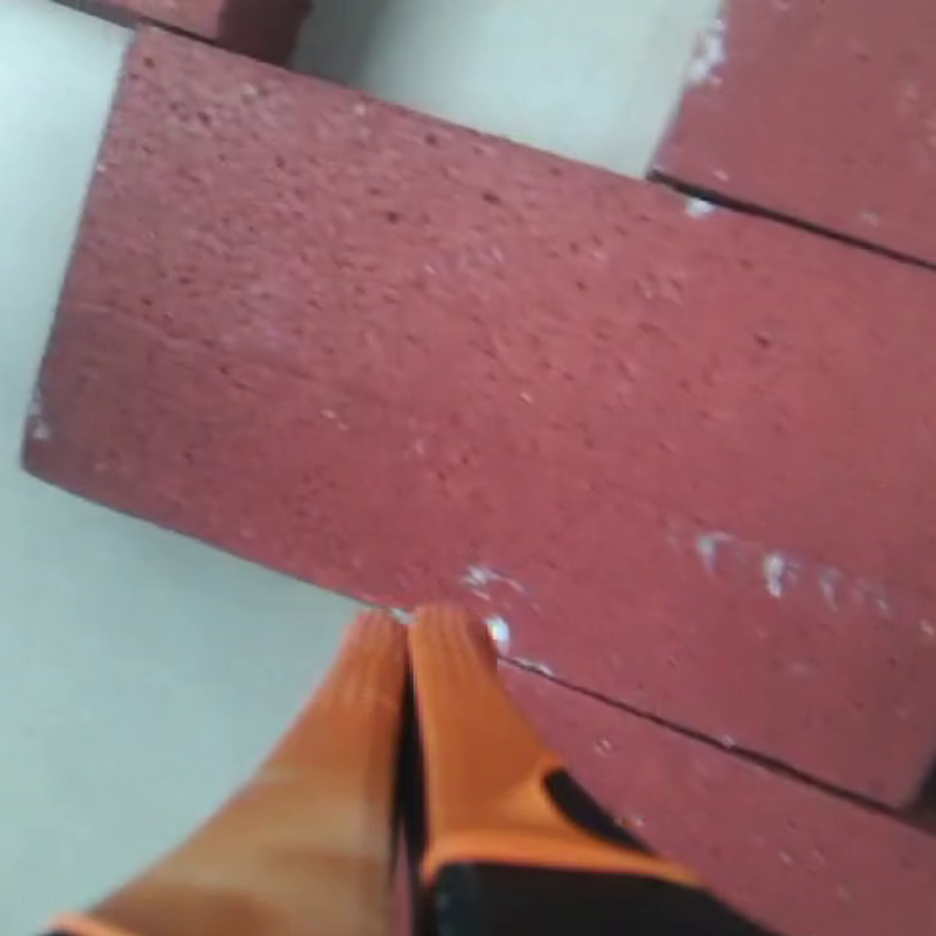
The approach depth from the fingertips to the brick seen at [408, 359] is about 4.7 inches.
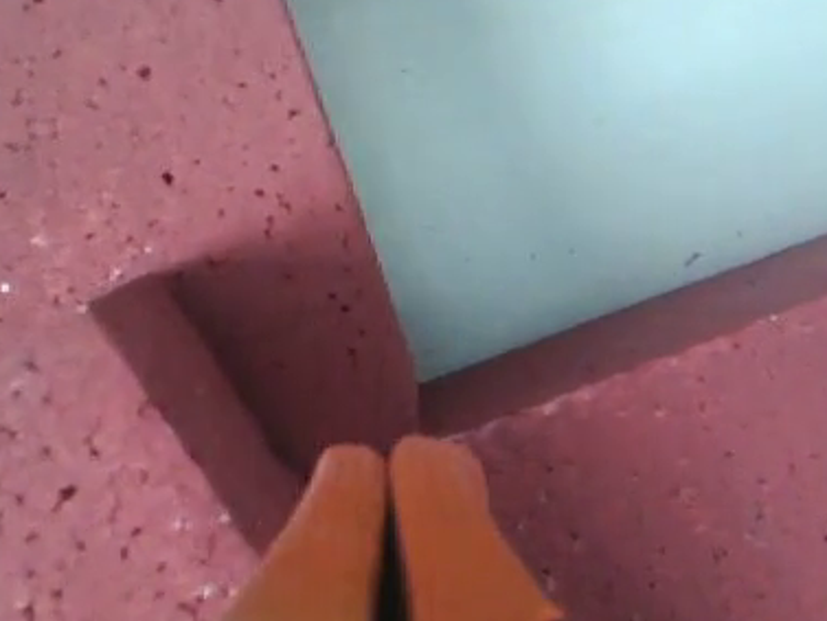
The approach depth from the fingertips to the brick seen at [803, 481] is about 2.6 inches.
